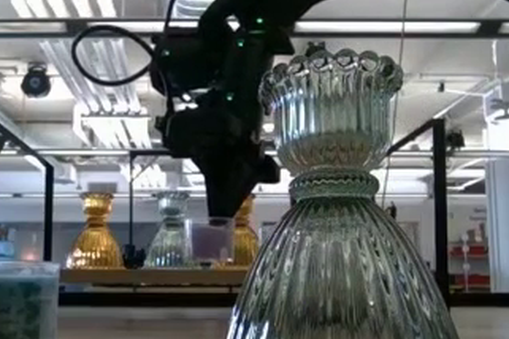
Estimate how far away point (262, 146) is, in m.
0.556
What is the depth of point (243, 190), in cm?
54.4
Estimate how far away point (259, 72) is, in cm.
53.4
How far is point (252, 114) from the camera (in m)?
0.530
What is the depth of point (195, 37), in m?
0.572
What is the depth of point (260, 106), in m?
0.538
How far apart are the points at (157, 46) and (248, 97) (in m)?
0.127
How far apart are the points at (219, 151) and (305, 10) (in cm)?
18.8
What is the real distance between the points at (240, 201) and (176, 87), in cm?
15.5
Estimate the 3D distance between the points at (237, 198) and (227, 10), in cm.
19.4
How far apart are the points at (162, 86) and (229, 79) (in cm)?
9.5
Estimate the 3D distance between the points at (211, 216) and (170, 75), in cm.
16.7
